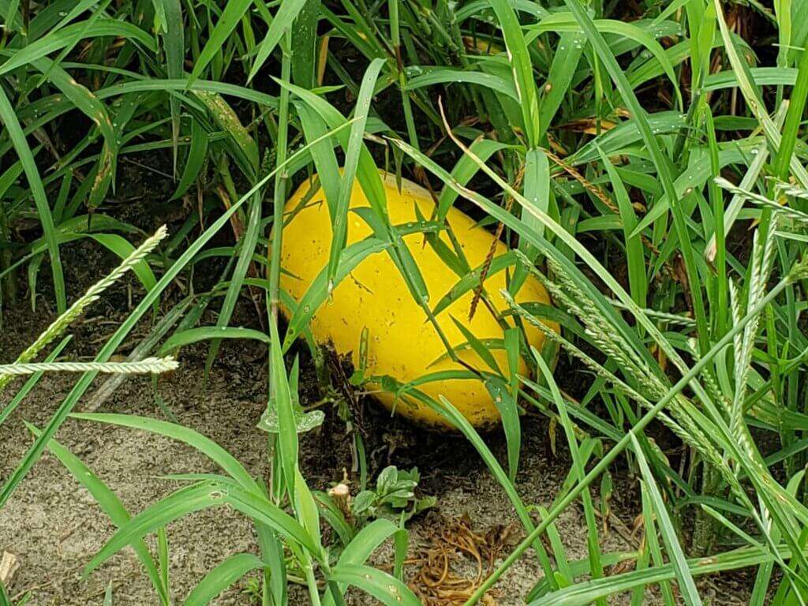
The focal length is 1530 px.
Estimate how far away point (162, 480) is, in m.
0.801
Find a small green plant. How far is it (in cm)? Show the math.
Position in the image: (391, 497)
Endpoints: (350, 508), (434, 497)
Span in pixels = √((434 − 350)² + (508 − 497)²) = 85 px
True span ≈ 4.1 cm
Distance = focal length × true span ÷ span in pixels = 1530 × 4.1 ÷ 85 = 73.8 cm
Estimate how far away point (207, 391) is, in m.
0.855
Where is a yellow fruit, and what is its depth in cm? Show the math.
Position in the image: (397, 304)
Endpoints: (290, 200), (499, 413)
Span in pixels = √((499 − 290)² + (413 − 200)²) = 298 px
True span ≈ 16.1 cm
Distance = focal length × true span ÷ span in pixels = 1530 × 16.1 ÷ 298 = 82.7 cm
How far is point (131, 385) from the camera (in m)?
0.854
